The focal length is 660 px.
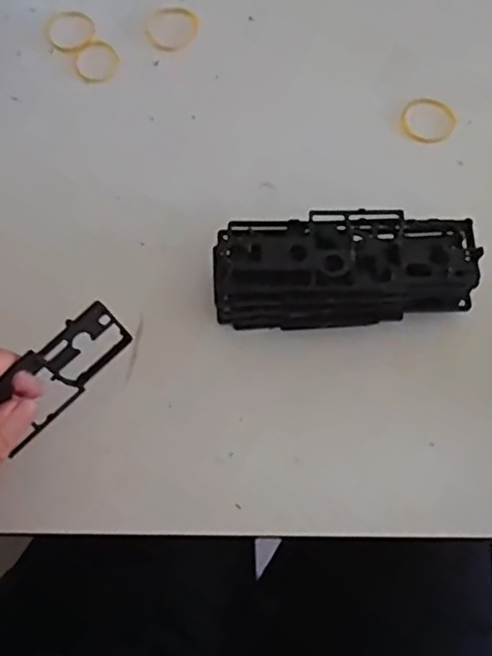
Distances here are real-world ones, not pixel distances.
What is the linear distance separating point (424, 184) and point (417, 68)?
0.250ft

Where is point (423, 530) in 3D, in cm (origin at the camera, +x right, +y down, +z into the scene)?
(8.7, 9.9, 33.1)

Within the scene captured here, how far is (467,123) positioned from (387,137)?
1.88 inches

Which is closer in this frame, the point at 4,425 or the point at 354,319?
the point at 4,425

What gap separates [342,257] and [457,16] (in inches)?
8.00

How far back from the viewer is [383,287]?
31.8 cm

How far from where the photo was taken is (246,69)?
40.2cm

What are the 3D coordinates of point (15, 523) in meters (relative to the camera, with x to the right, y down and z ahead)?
(-0.111, 0.094, 0.320)

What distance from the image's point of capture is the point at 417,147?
385 mm

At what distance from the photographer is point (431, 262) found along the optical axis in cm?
31.8

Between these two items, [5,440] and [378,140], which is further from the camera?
[378,140]

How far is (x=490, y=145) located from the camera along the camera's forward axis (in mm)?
383

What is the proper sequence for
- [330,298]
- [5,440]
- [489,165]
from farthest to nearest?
[489,165] → [330,298] → [5,440]

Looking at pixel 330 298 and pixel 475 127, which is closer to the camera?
pixel 330 298

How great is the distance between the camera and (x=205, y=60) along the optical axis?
403 millimetres

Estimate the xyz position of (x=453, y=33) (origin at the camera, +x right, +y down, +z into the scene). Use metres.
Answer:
(0.129, -0.183, 0.403)

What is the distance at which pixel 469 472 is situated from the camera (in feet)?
1.11

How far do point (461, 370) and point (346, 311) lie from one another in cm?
6.9

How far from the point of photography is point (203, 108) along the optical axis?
393 mm

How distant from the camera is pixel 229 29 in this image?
1.341 feet

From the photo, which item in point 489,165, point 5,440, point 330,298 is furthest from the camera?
point 489,165

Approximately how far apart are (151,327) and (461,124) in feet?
0.71

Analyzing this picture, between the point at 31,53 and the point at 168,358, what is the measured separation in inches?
8.63
